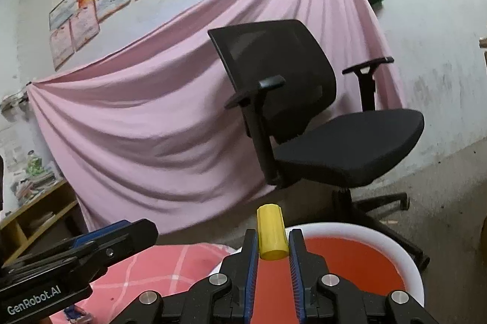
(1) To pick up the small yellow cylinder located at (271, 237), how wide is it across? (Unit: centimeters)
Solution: 1.4 cm
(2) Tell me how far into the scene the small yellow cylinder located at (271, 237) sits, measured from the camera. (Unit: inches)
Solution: 4.5 in
